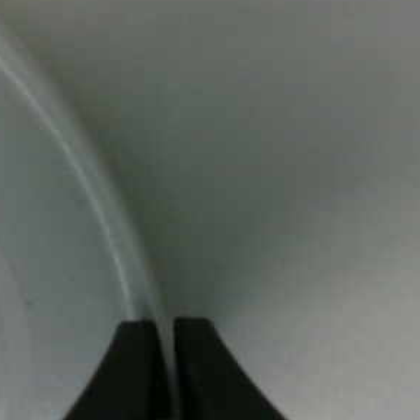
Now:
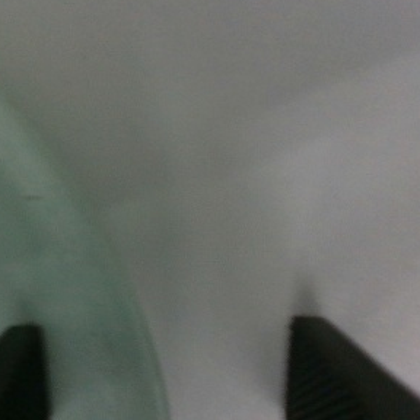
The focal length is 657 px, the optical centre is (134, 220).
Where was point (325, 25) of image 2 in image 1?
out of view
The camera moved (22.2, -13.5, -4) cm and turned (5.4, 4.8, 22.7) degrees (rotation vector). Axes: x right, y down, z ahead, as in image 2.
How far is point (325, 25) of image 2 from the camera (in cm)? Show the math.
In image 1: out of view, so can't triangulate
Estimated depth ≈ 10.5 cm
